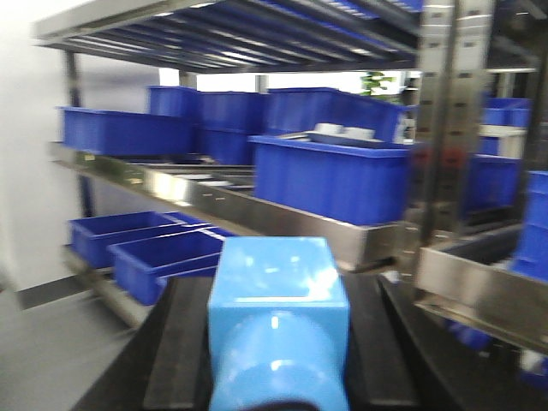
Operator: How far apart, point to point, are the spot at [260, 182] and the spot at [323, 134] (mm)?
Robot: 216 millimeters
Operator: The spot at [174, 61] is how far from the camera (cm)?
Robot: 216.4 centimeters
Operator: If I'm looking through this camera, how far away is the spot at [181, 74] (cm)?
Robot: 246.6 centimeters
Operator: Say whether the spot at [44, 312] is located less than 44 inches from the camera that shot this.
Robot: nope
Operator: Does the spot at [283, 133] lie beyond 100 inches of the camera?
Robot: nope
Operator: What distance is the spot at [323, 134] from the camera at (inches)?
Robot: 36.2 inches
